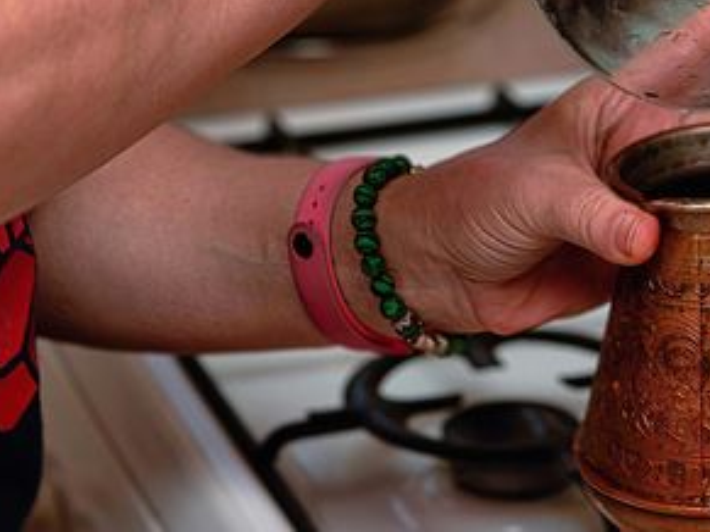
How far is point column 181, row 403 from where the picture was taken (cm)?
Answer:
127.4 centimetres.
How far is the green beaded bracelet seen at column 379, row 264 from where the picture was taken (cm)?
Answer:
119.2 centimetres.
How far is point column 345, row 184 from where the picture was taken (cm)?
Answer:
122.0 centimetres.
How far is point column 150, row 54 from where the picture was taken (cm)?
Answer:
97.8 centimetres.
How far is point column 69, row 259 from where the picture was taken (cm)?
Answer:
125.0 centimetres.
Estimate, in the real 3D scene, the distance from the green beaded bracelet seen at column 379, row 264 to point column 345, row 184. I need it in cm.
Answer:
4.1 centimetres.
